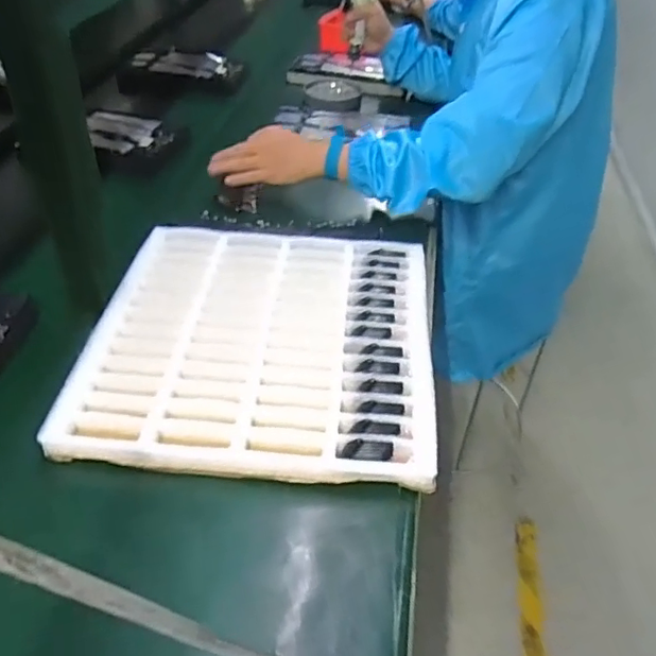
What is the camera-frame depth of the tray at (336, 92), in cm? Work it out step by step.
Edge pixels: (304, 91), (359, 90)
Actual size parallel to the image plane ≈ 11.0 cm
Apparent size = √((359 - 304)² + (91 - 90)²) = 55 px
Focal length ≈ 600 px
Distance = focal length × actual size / apparent size = 600 × 11.0 / 55 = 120.0 cm
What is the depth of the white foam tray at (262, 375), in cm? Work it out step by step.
Edge pixels: (37, 433), (436, 461)
Actual size parallel to the image plane ≈ 42.3 cm
Apparent size = √((436 - 37)² + (461 - 433)²) = 400 px
Distance = focal length × actual size / apparent size = 600 × 42.3 / 400 = 63.5 cm
